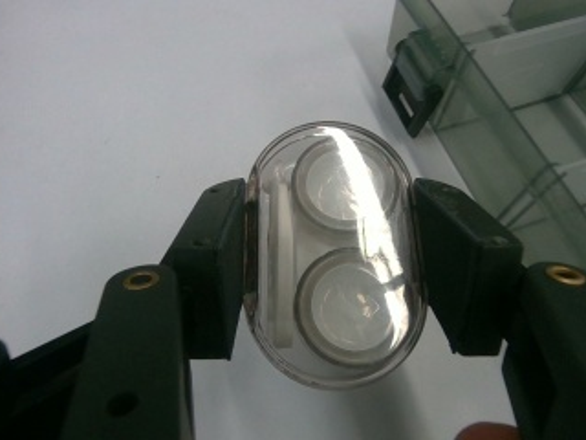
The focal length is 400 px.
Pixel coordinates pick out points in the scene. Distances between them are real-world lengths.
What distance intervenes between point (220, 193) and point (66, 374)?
0.047 m

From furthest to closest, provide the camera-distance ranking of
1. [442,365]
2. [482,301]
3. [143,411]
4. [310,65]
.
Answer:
[310,65] > [442,365] > [482,301] > [143,411]

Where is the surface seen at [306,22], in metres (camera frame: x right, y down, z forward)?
(0.007, -0.094, 0.189)

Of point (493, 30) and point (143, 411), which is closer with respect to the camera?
point (143, 411)

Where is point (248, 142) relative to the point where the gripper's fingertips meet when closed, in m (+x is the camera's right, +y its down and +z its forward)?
(-0.029, -0.038, 0.047)

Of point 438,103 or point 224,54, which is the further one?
point 224,54

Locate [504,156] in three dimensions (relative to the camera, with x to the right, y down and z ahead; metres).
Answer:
(0.063, -0.019, 0.117)

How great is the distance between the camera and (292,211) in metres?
0.088

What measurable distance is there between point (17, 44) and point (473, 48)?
0.196m

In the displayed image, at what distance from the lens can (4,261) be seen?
0.140 m

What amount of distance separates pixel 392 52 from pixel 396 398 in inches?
5.38

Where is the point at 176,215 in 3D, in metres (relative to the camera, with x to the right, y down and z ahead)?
(-0.042, -0.002, 0.146)

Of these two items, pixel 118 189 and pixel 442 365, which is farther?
pixel 118 189

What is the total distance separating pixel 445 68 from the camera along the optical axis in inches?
5.08

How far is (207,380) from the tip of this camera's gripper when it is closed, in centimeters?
5.7

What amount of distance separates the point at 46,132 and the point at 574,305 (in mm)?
184

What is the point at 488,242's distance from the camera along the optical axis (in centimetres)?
6.9

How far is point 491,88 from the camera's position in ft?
0.377

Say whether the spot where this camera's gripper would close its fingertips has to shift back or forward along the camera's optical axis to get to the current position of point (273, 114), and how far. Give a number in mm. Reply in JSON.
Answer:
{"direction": "forward", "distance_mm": 53}

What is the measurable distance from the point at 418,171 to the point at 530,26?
0.089 meters

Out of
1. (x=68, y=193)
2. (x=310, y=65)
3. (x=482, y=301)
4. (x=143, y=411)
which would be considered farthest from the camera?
(x=310, y=65)

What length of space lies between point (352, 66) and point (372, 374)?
5.39 inches

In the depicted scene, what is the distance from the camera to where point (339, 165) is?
0.089m

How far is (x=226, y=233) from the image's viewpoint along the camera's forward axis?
78mm

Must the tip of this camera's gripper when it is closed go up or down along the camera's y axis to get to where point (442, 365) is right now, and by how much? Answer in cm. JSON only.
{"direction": "down", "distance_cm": 3.8}

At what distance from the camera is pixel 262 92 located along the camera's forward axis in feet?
0.560

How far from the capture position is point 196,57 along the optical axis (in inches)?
7.09
